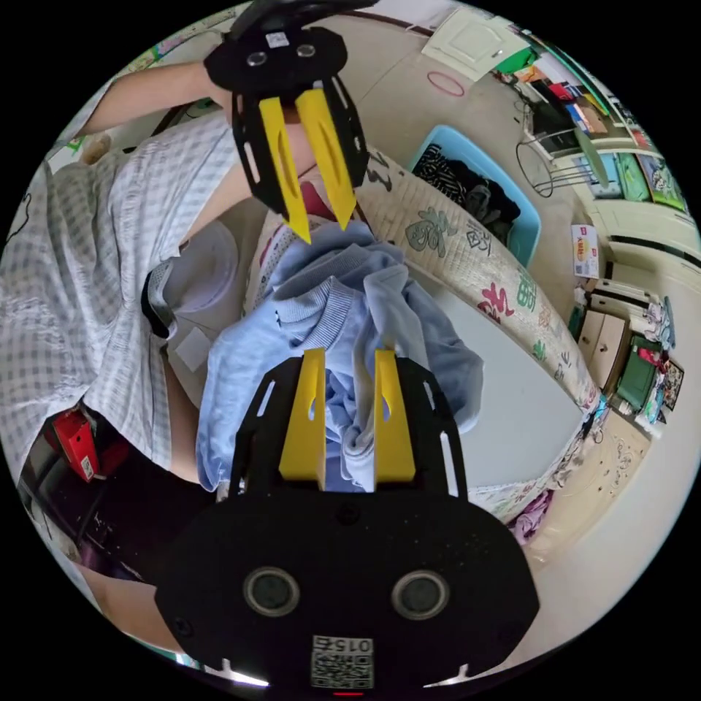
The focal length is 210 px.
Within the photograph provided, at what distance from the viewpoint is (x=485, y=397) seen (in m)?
0.634

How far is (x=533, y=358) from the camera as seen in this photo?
630 mm
